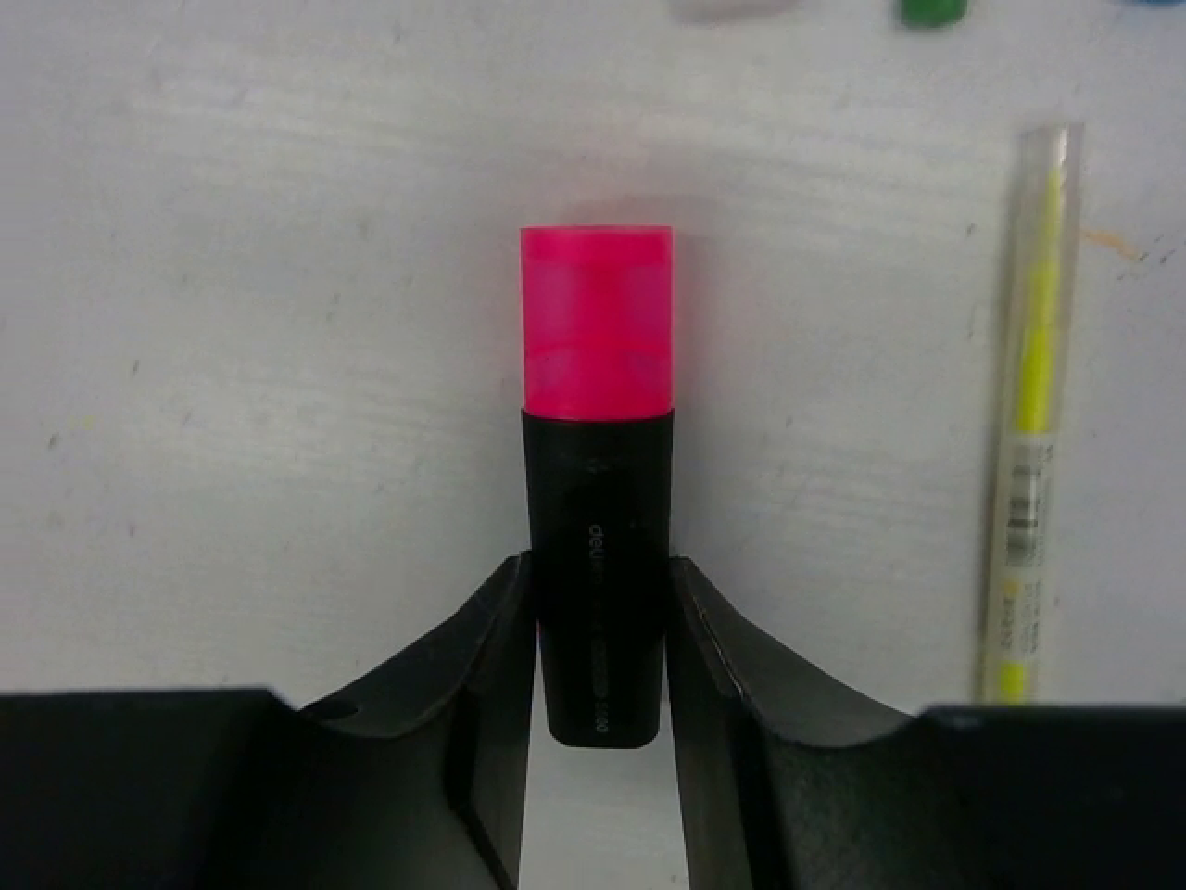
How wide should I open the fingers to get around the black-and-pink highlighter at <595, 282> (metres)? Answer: Approximately 0.025 m.
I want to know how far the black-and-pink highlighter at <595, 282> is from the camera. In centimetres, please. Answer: Roughly 11.7 cm.
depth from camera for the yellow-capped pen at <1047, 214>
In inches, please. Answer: It's roughly 5.1 in from the lens.
